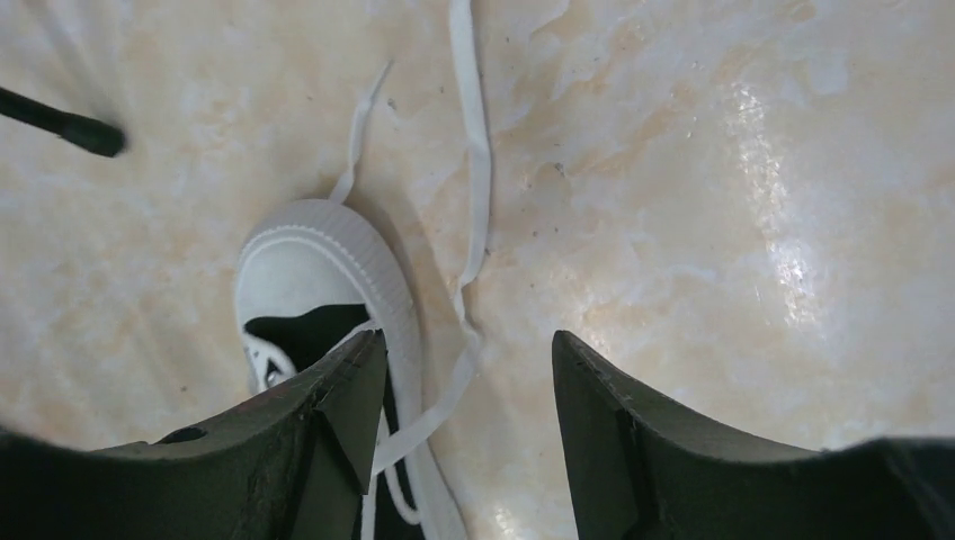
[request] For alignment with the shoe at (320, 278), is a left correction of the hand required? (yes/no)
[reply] Yes.
